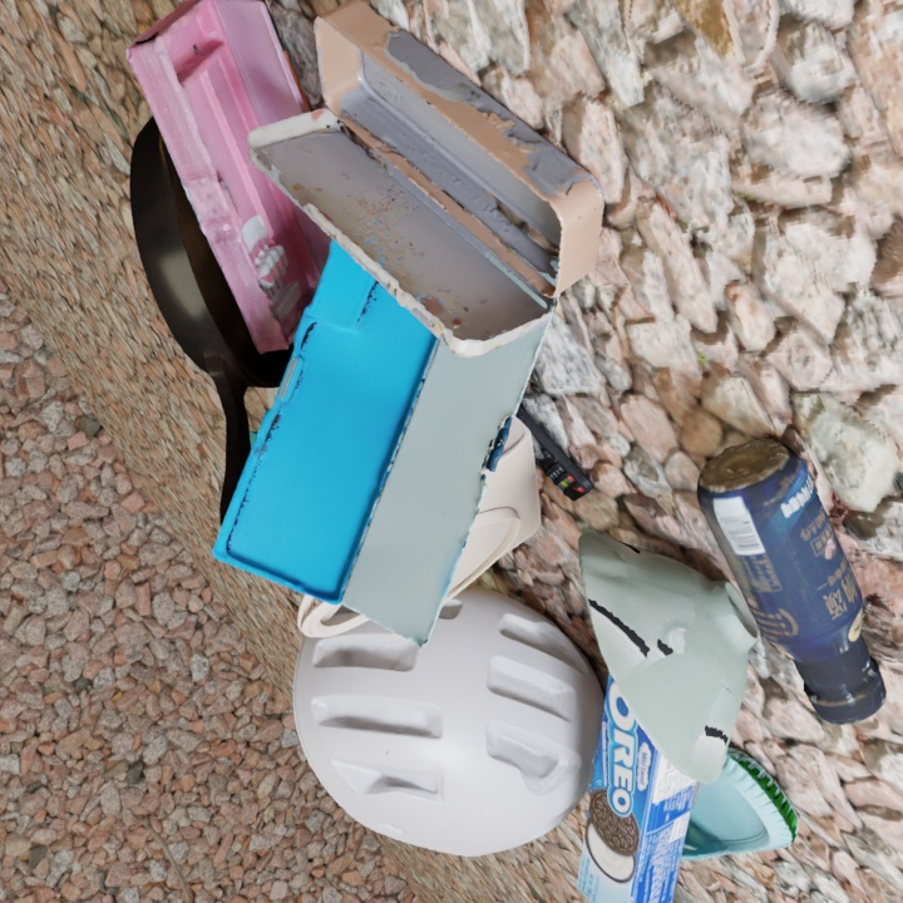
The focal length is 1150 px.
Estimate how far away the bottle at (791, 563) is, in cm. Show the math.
Edges: (733, 444), (862, 720)
True span ≈ 16.0 cm
Span in the image = √((862 - 733)² + (720 - 444)²) = 305 px
Depth = focal length × true span / span in the image = 1150 × 16.0 / 305 = 60.3 cm
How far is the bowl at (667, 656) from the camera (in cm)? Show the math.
Edges: (589, 530), (713, 780)
True span ≈ 17.3 cm
Span in the image = √((713 - 589)² + (780 - 530)²) = 279 px
Depth = focal length × true span / span in the image = 1150 × 17.3 / 279 = 71.3 cm
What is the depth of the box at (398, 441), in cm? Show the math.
Edges: (343, 248), (220, 561)
True span ≈ 20.8 cm
Span in the image = √((343 - 220)² + (561 - 248)²) = 336 px
Depth = focal length × true span / span in the image = 1150 × 20.8 / 336 = 71.2 cm
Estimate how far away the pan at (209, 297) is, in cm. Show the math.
Edges: (142, 126), (246, 459)
True span ≈ 25.4 cm
Span in the image = √((246 - 142)² + (459 - 126)²) = 349 px
Depth = focal length × true span / span in the image = 1150 × 25.4 / 349 = 83.7 cm
